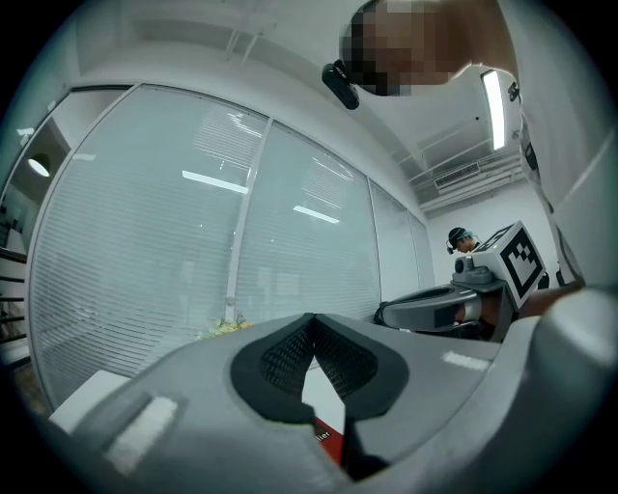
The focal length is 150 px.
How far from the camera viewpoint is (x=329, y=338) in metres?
0.082

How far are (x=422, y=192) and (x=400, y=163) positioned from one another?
873mm

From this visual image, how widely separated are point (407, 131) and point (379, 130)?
41.4cm

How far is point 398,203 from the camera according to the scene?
5.841 ft

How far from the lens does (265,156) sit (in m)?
0.771

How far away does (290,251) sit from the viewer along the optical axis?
2.425 ft

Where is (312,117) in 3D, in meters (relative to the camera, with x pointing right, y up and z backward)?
(0.018, 1.259, -1.155)

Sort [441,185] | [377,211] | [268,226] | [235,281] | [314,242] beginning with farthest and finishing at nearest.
[441,185], [377,211], [314,242], [268,226], [235,281]

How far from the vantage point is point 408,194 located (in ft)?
7.182

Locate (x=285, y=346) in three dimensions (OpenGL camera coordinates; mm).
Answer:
(-13, -54, -68)

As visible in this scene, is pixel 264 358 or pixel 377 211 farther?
pixel 377 211

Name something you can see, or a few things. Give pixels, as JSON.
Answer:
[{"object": "red book", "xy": [330, 437]}]

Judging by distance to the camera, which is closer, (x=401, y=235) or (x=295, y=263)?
(x=295, y=263)

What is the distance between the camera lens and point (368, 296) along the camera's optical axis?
1.019 metres

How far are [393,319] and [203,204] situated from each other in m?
0.740

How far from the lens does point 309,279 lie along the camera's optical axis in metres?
0.770

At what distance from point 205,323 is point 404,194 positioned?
2703 mm

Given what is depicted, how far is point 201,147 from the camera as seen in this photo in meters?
0.566
